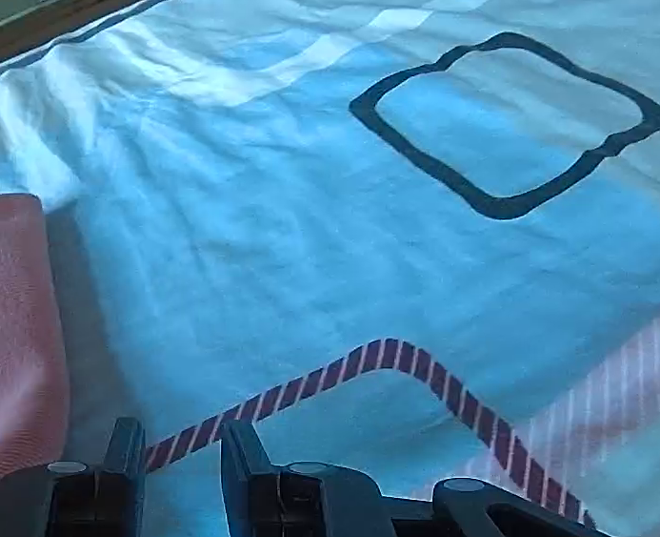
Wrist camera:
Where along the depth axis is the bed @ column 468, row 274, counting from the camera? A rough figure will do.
23 centimeters
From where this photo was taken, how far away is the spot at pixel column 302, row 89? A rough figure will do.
34 centimeters
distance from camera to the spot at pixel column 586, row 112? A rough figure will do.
28 centimeters
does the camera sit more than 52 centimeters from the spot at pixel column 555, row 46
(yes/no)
no
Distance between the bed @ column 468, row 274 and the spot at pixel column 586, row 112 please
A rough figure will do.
10 centimeters
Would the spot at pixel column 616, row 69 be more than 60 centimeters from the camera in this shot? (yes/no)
no
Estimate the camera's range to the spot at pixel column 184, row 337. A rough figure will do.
23 centimeters
